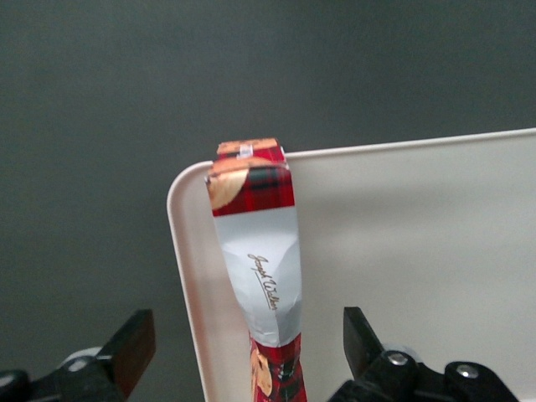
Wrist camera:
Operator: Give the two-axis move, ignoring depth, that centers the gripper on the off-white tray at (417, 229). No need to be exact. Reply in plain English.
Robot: Depth aside, aligning with the off-white tray at (417, 229) needs a move of 13 centimetres to the right and 2 centimetres up.
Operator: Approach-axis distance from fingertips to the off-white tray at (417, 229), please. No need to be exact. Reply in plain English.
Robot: Along the tool axis, the off-white tray at (417, 229) sits beyond the tool tip by 10 centimetres.
